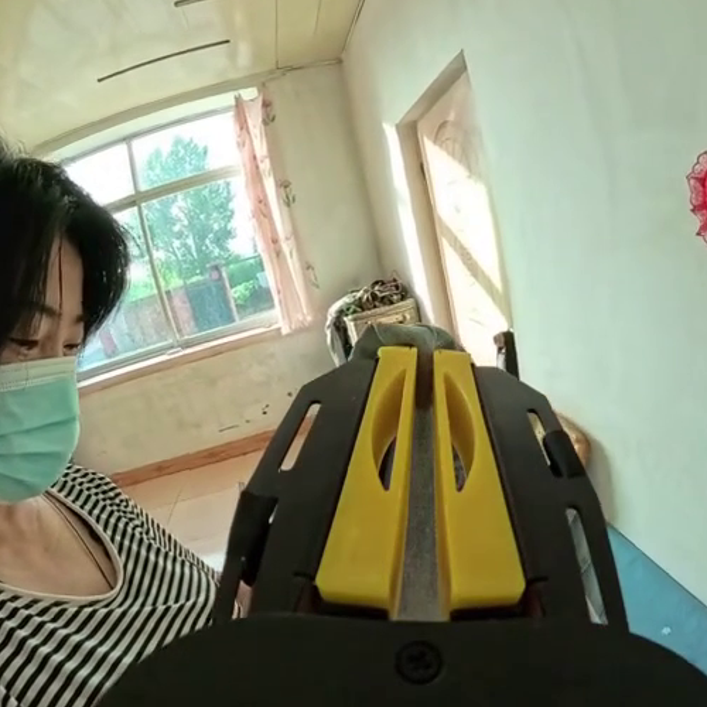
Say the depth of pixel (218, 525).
The camera is 313.1 centimetres from pixel (218, 525).

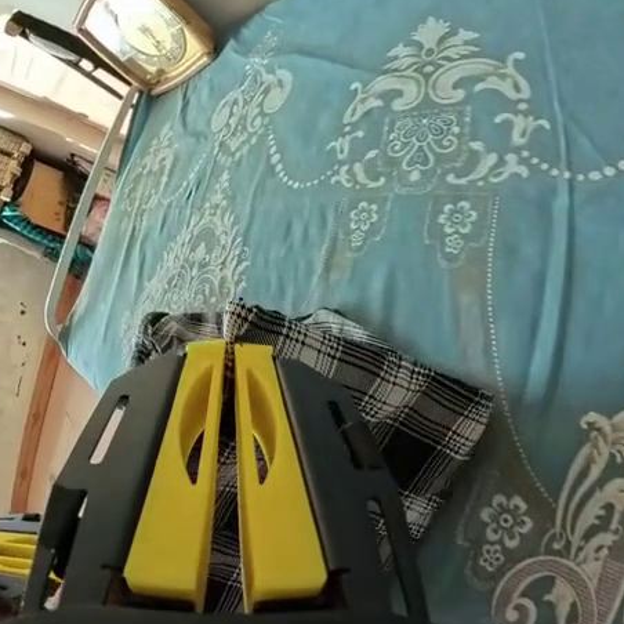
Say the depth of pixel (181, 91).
The camera is 110.9 centimetres from pixel (181, 91).

